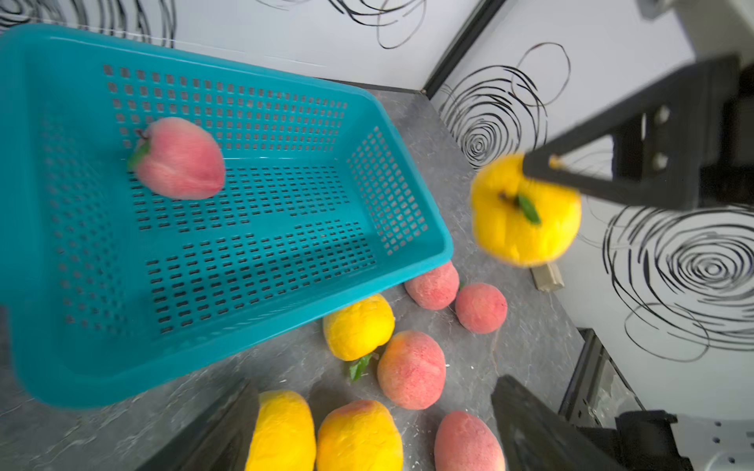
Are both of these false from the camera's view: 'the pink peach is right of the gripper' and 'the gripper is left of the pink peach'?
A: no
B: yes
B: yes

Would nudging the camera rightward bring the pink peach closer to the middle of the view?
A: no
B: yes
A: no

